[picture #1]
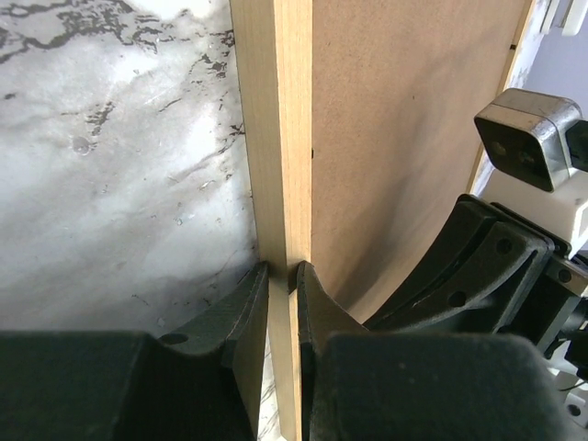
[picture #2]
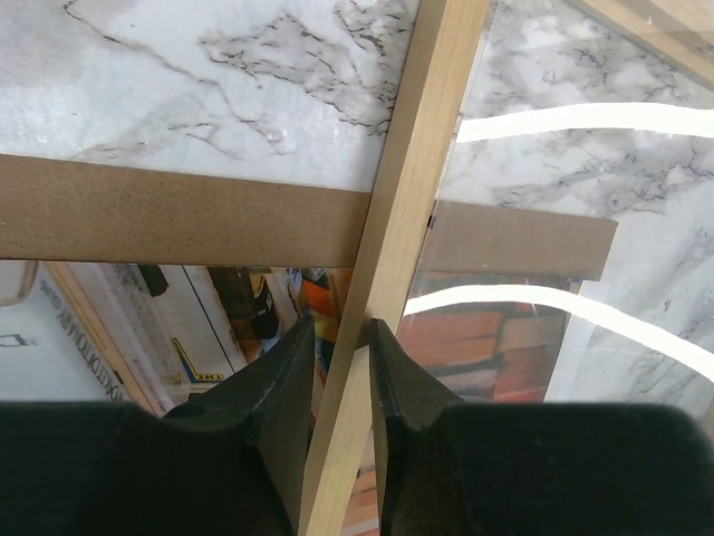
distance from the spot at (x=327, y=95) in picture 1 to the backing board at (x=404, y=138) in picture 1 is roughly 10 cm
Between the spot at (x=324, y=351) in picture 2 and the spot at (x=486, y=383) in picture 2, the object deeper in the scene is the spot at (x=486, y=383) in picture 2.
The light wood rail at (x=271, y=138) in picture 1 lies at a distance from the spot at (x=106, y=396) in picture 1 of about 9 cm.
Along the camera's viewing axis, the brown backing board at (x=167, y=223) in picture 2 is 13 cm out.
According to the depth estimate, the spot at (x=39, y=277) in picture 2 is 12 cm from the camera.
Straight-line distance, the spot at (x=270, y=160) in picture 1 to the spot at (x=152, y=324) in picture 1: 6 cm.
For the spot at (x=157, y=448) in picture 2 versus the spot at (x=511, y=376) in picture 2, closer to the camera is the spot at (x=157, y=448) in picture 2.
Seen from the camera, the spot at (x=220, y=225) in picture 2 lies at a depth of 14 cm.
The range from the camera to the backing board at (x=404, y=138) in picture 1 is 22 cm.
